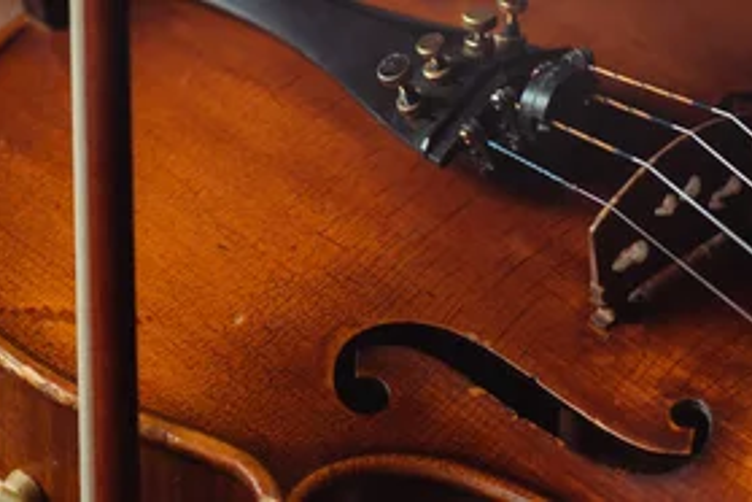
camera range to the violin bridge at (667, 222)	36.4 centimeters
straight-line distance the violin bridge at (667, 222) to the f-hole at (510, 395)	3.8 centimeters
